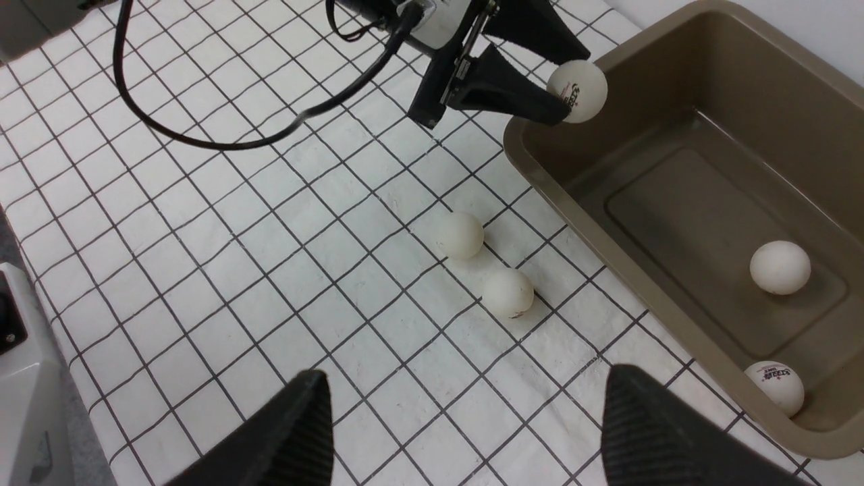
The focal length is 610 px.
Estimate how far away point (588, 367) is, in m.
0.465
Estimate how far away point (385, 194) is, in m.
0.556
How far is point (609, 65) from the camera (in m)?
0.478
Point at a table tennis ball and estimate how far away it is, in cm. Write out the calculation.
Position in the image: (577, 85)
Edge pixels: (564, 62), (594, 115)
Span in pixels = √((594 - 564)² + (115 - 62)²) = 61 px
Physical span ≈ 3.9 cm
Depth = focal length × physical span / span in pixels = 610 × 3.9 / 61 = 39.0 cm
